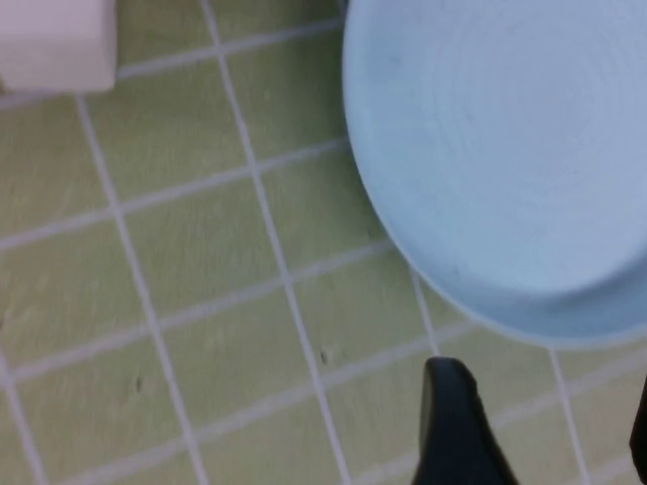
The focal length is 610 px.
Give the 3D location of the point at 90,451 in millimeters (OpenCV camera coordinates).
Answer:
(-78, 68, 209)

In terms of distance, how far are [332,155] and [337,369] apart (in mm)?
81

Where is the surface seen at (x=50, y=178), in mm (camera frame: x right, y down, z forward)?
(-89, -24, 204)

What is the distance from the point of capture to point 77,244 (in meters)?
0.206

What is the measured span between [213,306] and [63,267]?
0.052m

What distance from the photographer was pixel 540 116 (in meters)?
0.249

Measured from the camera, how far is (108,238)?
0.209 metres

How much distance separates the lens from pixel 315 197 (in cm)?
22.7

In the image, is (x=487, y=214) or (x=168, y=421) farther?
(x=487, y=214)

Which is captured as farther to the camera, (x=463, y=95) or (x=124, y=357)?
(x=463, y=95)

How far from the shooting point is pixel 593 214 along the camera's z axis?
0.839 feet

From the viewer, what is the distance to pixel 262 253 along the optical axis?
222 mm

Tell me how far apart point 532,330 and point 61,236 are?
18.0 cm

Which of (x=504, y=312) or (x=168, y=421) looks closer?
(x=168, y=421)

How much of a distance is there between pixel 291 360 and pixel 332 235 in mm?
49

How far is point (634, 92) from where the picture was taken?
0.259m

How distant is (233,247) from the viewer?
21.9 cm
